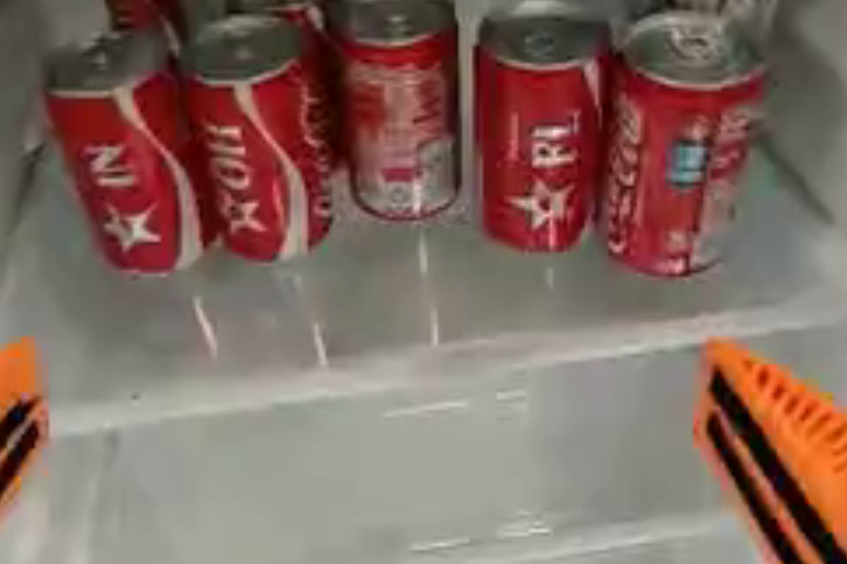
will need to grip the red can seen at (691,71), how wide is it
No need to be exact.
51mm.
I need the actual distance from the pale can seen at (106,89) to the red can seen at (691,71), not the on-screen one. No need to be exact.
227mm.
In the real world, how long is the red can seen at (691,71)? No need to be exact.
108mm.
